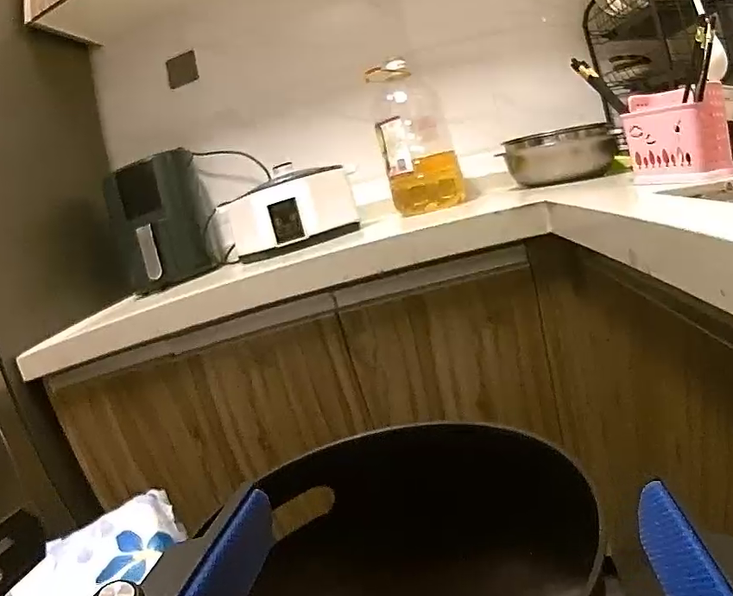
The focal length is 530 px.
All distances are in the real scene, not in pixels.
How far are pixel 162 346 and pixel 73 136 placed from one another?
2.424ft

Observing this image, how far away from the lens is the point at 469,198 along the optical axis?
1145 mm

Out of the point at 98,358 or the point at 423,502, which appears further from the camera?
the point at 98,358

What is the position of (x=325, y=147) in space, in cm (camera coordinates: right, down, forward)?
(-10.9, -37.6, 128.2)

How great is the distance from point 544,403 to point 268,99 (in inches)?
39.07

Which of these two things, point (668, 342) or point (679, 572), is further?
point (668, 342)

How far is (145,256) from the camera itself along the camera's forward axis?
1079 mm

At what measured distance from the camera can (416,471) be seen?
0.334 meters

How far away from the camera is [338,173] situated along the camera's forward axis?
1.055 meters

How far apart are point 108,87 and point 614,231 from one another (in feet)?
4.635

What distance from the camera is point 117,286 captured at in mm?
1268

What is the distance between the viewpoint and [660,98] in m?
0.618

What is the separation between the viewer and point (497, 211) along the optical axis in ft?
2.394

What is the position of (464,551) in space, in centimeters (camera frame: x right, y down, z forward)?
(6.5, 17.8, 33.5)

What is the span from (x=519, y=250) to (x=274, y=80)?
0.848 meters

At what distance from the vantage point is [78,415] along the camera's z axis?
2.899 ft

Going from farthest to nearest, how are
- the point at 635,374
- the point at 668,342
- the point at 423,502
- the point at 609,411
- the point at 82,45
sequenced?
1. the point at 82,45
2. the point at 609,411
3. the point at 635,374
4. the point at 668,342
5. the point at 423,502
